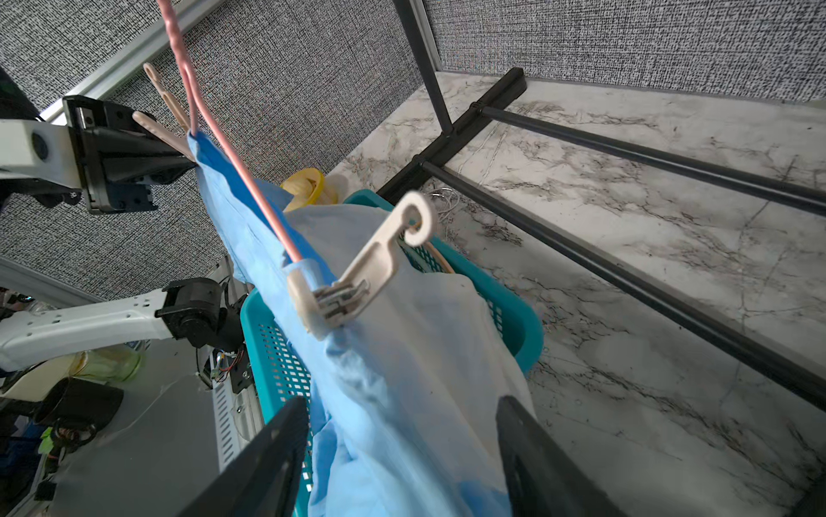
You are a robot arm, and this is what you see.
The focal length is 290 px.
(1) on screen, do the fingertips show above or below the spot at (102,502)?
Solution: above
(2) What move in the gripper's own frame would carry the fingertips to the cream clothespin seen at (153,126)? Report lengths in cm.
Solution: 25.0 cm to the left, 6.4 cm up and 24.2 cm forward
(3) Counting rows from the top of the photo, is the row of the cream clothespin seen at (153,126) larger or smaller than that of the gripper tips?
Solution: smaller
